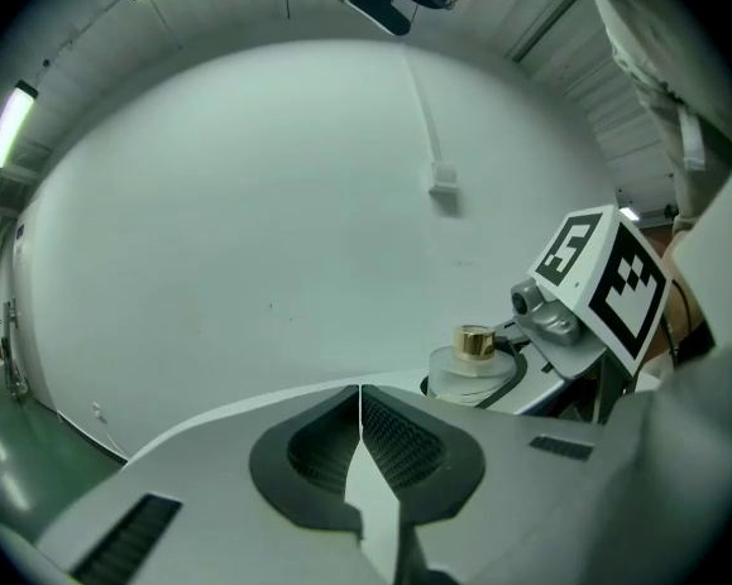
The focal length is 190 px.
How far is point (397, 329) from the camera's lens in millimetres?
535

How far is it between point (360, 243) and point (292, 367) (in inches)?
15.88

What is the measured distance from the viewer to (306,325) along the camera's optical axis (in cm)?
50.7

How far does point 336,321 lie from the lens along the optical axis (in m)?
0.516

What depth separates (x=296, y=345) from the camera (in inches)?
19.93

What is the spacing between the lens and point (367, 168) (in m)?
0.506

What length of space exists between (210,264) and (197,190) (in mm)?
260

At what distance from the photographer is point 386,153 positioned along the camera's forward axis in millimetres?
510

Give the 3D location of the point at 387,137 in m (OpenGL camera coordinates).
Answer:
(0.070, 0.493, -0.508)

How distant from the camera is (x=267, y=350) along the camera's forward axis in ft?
1.633

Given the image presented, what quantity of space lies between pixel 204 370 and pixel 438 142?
3.544 ft

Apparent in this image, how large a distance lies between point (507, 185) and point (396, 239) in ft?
1.669

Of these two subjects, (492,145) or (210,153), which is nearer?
(210,153)

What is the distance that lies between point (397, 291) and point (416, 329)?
0.126 metres

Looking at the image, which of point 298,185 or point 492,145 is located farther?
point 492,145

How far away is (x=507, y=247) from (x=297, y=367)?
785mm

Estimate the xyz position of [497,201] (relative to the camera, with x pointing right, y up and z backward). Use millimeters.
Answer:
(460, 320, -560)

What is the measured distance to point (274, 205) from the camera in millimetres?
482

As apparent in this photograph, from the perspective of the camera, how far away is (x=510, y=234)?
57.0 cm

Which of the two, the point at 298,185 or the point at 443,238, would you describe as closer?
the point at 298,185

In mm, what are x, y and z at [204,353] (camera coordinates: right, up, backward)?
(-510, -190, -475)
